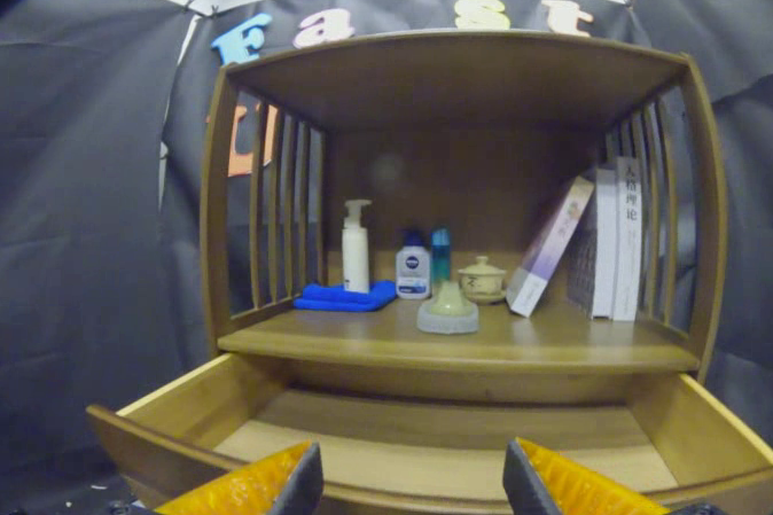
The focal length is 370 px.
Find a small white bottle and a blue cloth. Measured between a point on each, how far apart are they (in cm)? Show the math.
Small white bottle: pixel (353, 235), depth ≈ 60.9 cm
Blue cloth: pixel (323, 298), depth ≈ 56.3 cm
Offset in the image plane ≈ 12.8 cm
Depth offset = 60.9 - 56.3 = 4.6 cm
Total distance = sqrt(offset in the image plane^2 + depth offset^2) = sqrt(12.8^2 + 4.6^2) = 13.6 cm
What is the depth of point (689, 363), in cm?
29.6
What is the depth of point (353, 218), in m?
0.61
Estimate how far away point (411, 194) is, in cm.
65.3
